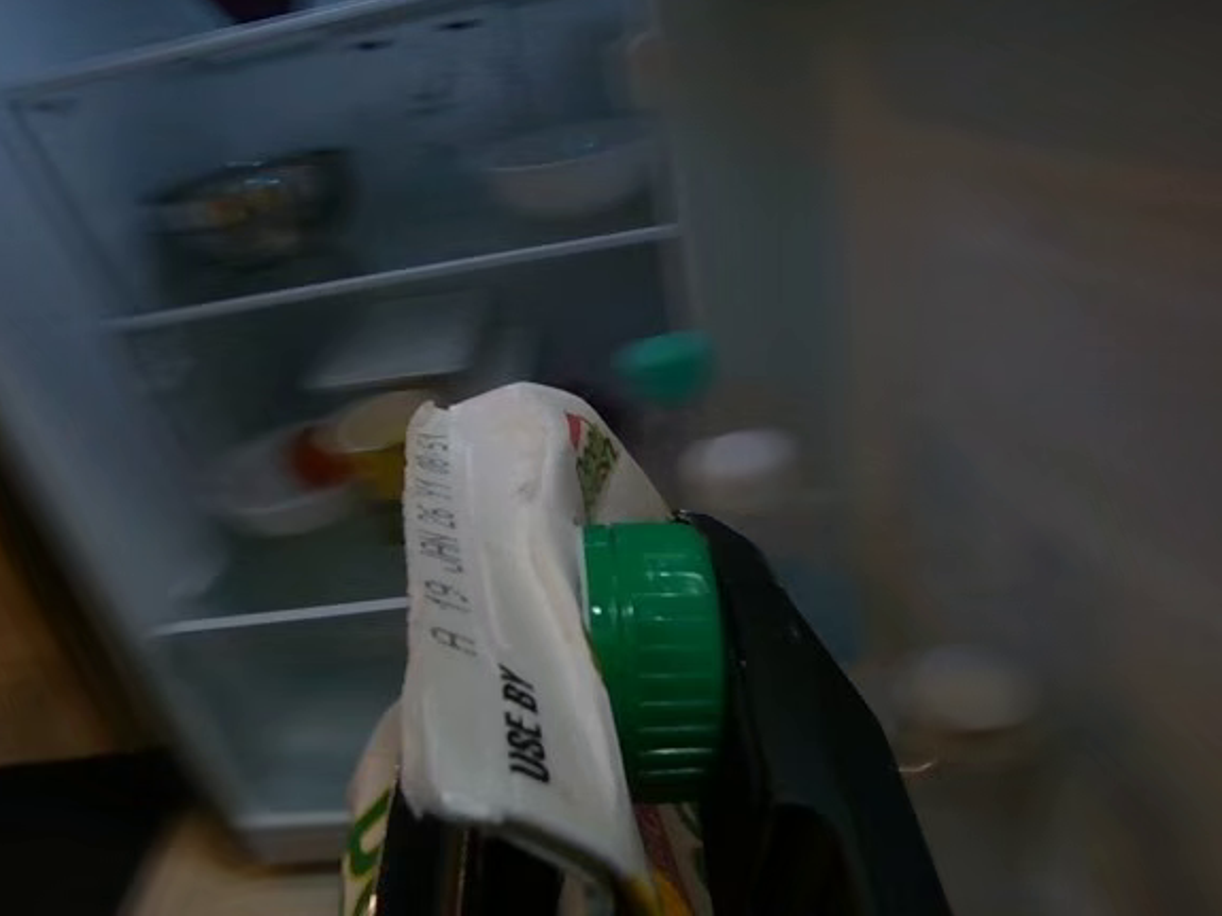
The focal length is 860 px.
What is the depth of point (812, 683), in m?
0.072
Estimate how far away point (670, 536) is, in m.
0.079
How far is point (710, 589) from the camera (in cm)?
7.5
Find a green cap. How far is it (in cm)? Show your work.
Location: (653, 608)
Endpoints: (644, 522), (672, 799)
Apparent size = sqrt((672 - 644)^2 + (799 - 522)^2) = 278 px
Physical size: about 2.4 cm
Distance from the camera = focal length * physical size / apparent size = 860 * 2.4 / 278 = 7.4 cm
